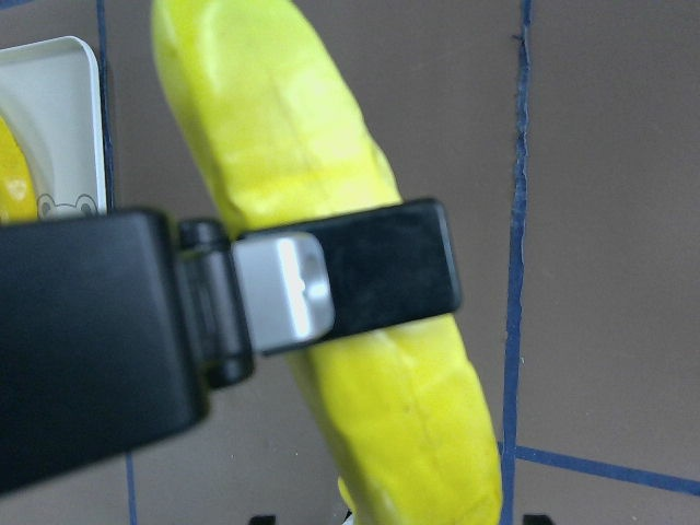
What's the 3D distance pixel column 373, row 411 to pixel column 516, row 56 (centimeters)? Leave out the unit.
28.4
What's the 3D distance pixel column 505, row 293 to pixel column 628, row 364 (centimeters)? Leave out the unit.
8.8
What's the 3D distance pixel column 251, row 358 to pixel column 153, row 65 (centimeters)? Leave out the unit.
44.7
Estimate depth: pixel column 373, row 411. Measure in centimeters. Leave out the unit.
13.3
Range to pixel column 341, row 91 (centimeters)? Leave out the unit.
13.8
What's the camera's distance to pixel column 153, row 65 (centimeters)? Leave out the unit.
47.2
